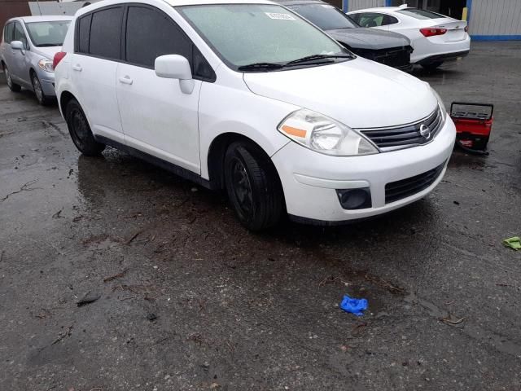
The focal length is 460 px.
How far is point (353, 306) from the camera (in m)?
2.80
